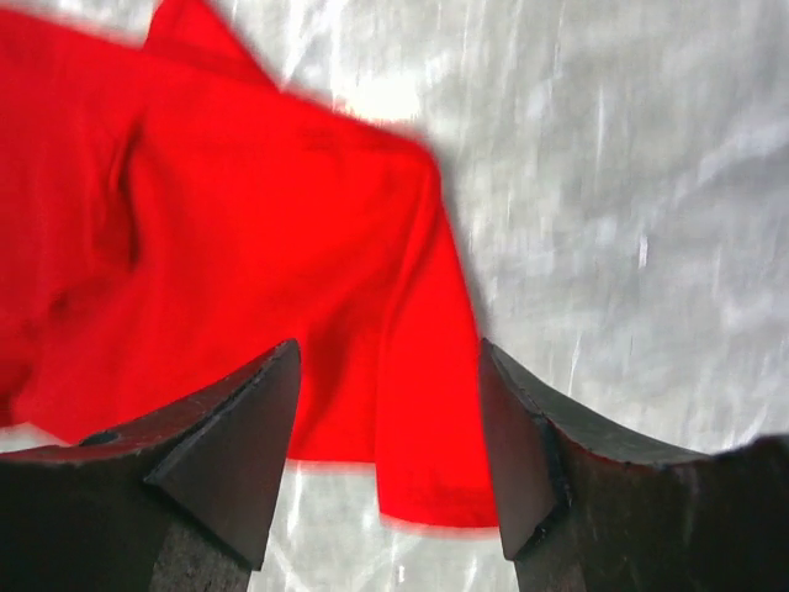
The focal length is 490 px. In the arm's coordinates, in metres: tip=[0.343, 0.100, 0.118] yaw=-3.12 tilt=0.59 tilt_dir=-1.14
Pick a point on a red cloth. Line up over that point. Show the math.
Red cloth: at (210, 218)
Spot straight below the gripper: (444, 270)
Offset right in the image ≈ -0.127 m
Offset up in the image ≈ 0.020 m
Image right, in the arm's axes = (cos(yaw), sin(yaw)) = (cos(-3.12), sin(-3.12)) = (-1.000, -0.022)
Image up, in the arm's axes = (-sin(yaw), cos(yaw)) = (0.022, -1.000)
Move = offset right × image right + offset up × image up = -0.127 × (-1.000, -0.022) + 0.020 × (0.022, -1.000) = (0.127, -0.017) m
Target = tip + move = (0.343, 0.100) + (0.127, -0.017) = (0.470, 0.083) m
Length of the move = √(0.127² + (-0.017)²) = 0.128 m
Already lined up (within 0.02 m)? 0.128 ≥ 0.02, so no
